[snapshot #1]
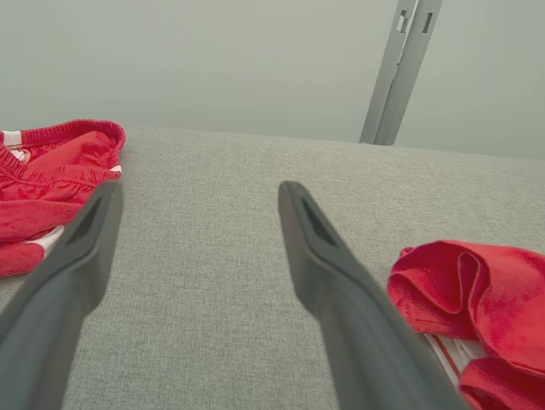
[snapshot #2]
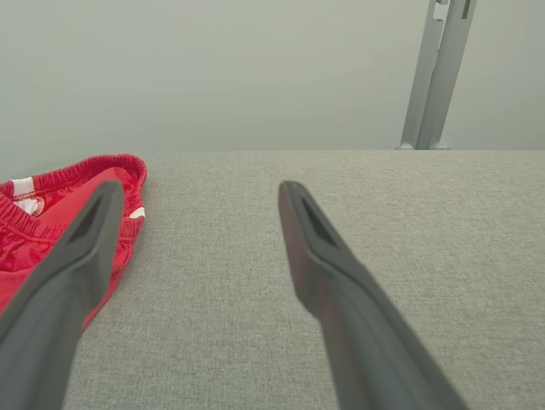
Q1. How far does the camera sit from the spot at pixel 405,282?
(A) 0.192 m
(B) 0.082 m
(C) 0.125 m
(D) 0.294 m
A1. (D)

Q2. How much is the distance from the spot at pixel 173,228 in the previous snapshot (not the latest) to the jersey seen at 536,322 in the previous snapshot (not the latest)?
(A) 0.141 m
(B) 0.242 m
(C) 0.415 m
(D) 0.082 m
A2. (B)

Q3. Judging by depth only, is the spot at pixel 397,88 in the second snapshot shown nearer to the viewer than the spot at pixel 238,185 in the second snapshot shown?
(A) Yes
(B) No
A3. (B)

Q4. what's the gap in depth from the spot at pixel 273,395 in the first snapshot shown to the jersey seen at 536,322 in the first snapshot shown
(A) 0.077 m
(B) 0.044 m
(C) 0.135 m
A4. (B)

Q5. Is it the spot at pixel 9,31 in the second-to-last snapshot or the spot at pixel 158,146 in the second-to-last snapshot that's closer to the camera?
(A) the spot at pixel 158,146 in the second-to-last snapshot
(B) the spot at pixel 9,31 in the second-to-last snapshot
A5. (A)

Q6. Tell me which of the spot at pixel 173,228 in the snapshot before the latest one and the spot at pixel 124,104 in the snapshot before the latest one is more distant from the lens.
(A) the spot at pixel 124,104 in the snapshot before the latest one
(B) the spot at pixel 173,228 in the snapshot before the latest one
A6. (A)

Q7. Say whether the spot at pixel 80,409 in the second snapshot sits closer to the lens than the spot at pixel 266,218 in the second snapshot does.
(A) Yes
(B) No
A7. (A)

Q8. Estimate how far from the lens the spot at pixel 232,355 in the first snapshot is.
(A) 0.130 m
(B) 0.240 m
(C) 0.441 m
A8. (B)

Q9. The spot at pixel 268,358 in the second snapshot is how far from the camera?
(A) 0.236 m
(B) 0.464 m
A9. (A)

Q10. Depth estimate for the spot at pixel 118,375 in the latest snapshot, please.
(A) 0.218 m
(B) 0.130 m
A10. (A)

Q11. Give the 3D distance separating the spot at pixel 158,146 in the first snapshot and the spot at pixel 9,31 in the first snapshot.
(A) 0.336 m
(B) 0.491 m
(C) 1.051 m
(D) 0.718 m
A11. (B)

